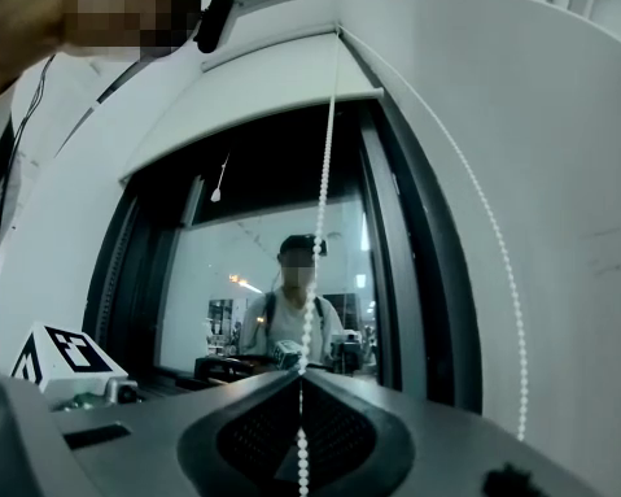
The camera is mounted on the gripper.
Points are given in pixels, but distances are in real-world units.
Between the spot at pixel (394, 279) and the spot at pixel (154, 247), the distance is 26.4 inches.
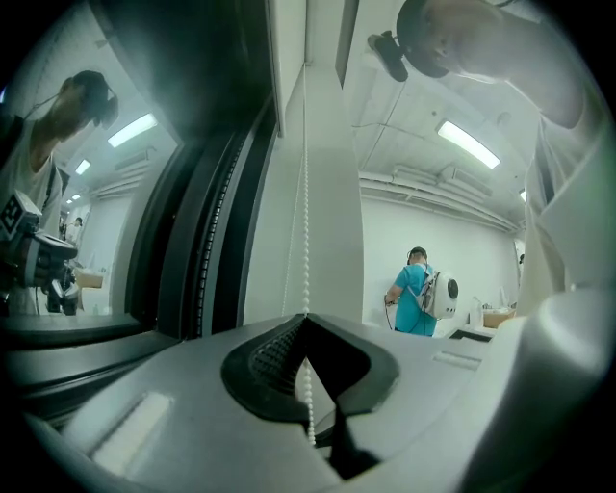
Between the spot at pixel (313, 186) and the spot at pixel (285, 157), the distance is 4.7 inches.
